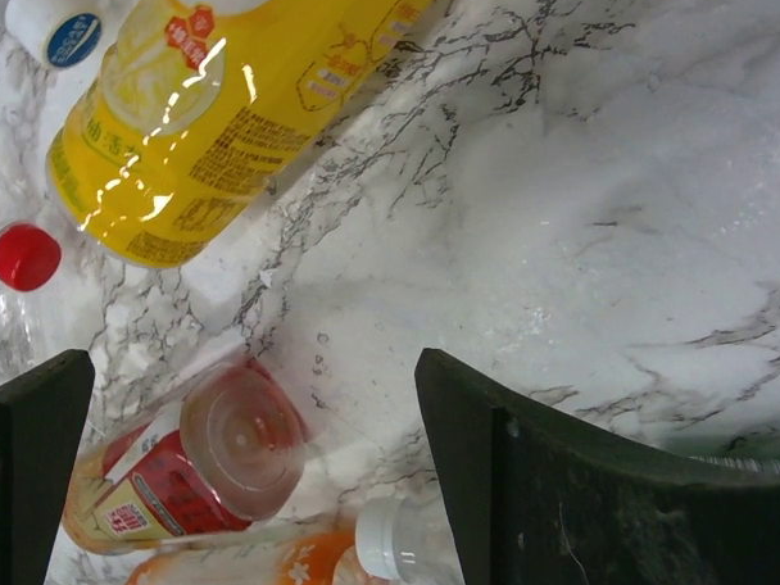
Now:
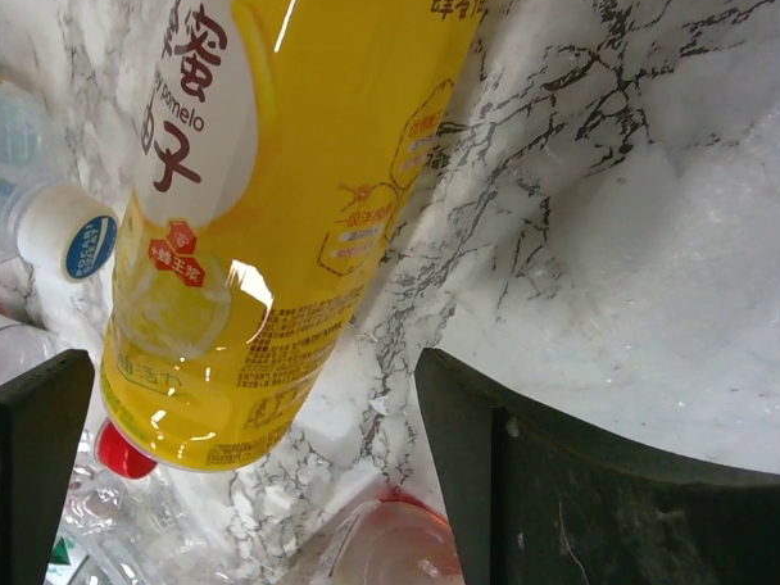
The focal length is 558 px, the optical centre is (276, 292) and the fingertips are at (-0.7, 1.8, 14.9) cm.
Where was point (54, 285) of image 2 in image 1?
out of view
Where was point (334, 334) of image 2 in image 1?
[274, 168]
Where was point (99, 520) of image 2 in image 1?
out of view
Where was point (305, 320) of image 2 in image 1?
[264, 136]
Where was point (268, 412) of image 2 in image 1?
[196, 218]
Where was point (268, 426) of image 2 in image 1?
[189, 235]
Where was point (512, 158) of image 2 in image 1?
[444, 85]
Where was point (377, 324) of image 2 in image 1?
[292, 200]
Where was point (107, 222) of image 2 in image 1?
[95, 23]
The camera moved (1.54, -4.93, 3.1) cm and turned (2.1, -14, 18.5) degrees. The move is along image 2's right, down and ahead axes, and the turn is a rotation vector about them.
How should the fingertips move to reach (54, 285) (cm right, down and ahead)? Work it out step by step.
In image 1: out of view, so can't triangulate
Depth by eye ≈ 28.7 cm
Right of the camera = (x - centre x) * depth / focal length = (54 - 276) * 28.7 / 558 = -11.4 cm
Down from the camera = (y - centre y) * depth / focal length = (285 - 292) * 28.7 / 558 = -0.4 cm
From the fingertips = (right, down, depth) - fingertips = (-11.4, -0.4, 28.7) - (-0.7, 1.8, 14.9) = (-10.7, -2.2, 13.8) cm
Between the fingers? no
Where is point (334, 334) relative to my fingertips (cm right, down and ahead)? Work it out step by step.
In image 1: (274, 168)
Lens distortion: small
With the camera's turn undone = (274, 168) rotated by (-2.1, 14, -18.5) degrees = (373, 172)
Shift in y = 172 - 334 = -162 px
Pixels from centre = 172 - 292 = -120 px
Depth = (focal length * move down - pixels from centre * move ahead) / shift = (558 * (-4.93) - (-120) * 3.1) / (-162) = (-2750.94 - (-372)) / (-162) = -2378.94 / (-162) = 14.7 cm
Right of the camera = (x - centre x) * depth / focal length = (334 - 276) * 14.7 / 558 = 1.5 cm
Down from the camera = (y - centre y) * depth / focal length = (334 - 292) * 14.7 / 558 = 1.1 cm
From the fingertips = (right, down, depth) - fingertips = (1.5, 1.1, 14.7) - (-0.7, 1.8, 14.9) = (2.2, -0.7, -0.2) cm
Between the fingers? maybe
